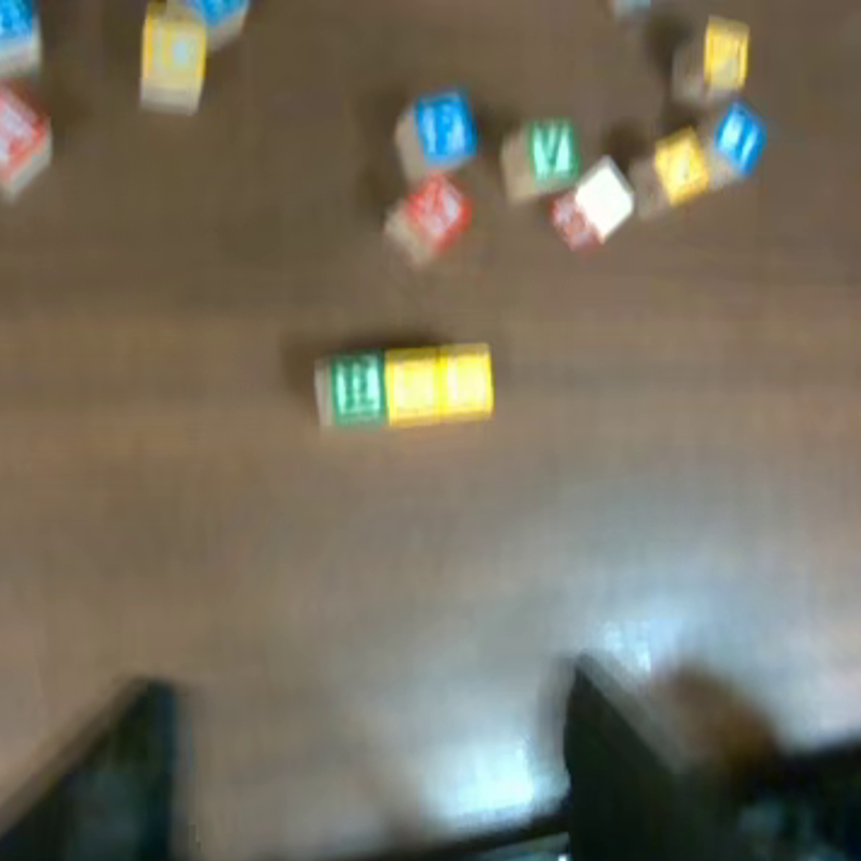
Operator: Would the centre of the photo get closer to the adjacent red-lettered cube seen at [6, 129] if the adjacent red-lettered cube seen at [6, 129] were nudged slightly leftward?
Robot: No.
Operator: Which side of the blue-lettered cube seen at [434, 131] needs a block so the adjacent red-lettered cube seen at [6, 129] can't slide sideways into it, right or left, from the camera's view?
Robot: Left.
